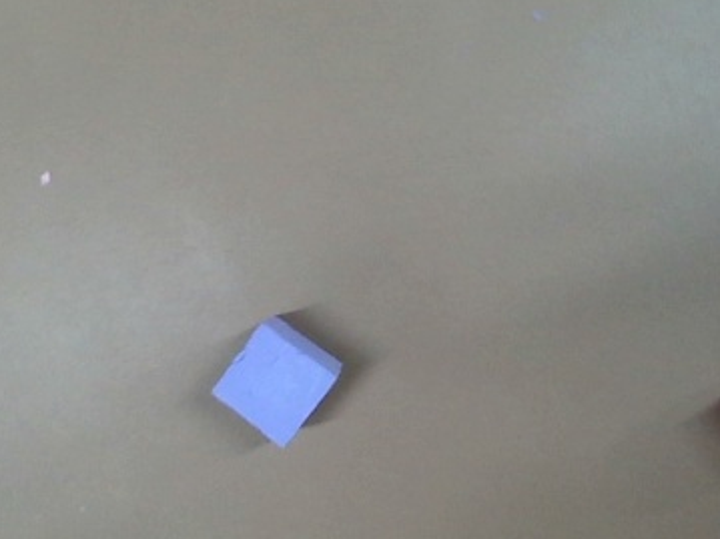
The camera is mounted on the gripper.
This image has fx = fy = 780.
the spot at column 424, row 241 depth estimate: 550 mm
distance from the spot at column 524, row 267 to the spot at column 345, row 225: 126 mm
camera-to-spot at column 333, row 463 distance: 555 mm
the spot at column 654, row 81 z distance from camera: 546 mm
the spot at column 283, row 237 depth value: 551 mm
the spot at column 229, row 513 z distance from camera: 557 mm
